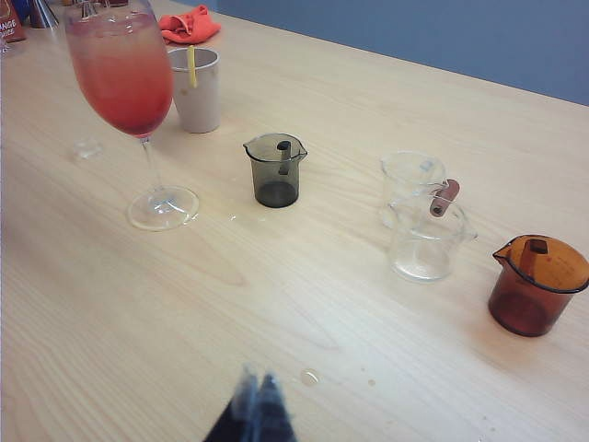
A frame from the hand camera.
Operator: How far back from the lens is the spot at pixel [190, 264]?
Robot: 0.394 metres
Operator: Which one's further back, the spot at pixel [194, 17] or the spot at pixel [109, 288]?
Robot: the spot at pixel [194, 17]
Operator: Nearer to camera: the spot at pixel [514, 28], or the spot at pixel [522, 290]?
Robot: the spot at pixel [522, 290]
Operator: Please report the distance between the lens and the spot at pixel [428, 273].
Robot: 0.384 metres
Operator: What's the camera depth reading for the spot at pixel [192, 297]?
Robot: 0.364 metres
